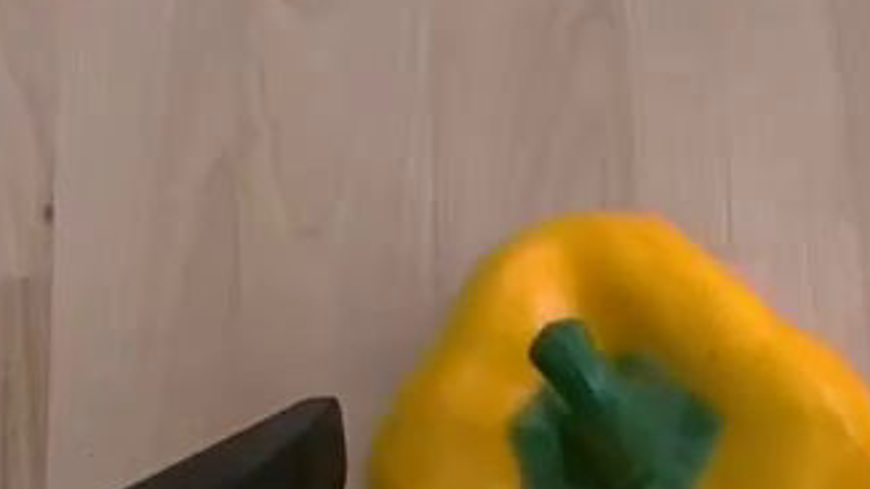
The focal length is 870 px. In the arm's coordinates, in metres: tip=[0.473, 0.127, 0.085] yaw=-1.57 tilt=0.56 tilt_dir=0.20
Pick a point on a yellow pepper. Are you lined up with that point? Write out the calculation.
Yellow pepper: pixel (628, 471)
Going straight down, the gripper lands at: (647, 446)
Error right in the picture ≈ -0.003 m
Error up in the picture ≈ -0.003 m
Picture right, in the arm's axes = (cos(yaw), sin(yaw)) = (cos(-1.57), sin(-1.57)) = (0.001, -1.000)
Picture up, in the arm's axes = (-sin(yaw), cos(yaw)) = (1.000, 0.001)
Move = error right * picture right + error up * picture up = -0.003 * (0.001, -1.000) + (-0.003) * (1.000, 0.001) = (-0.003, 0.003) m
New position = tip + move = (0.473, 0.127) + (-0.003, 0.003) = (0.470, 0.130) m
Length of the move = sqrt((-0.003)^2 + 0.003^2) = 0.004 m
Lined up (within 0.02 m)? 0.004 < 0.02, so yes
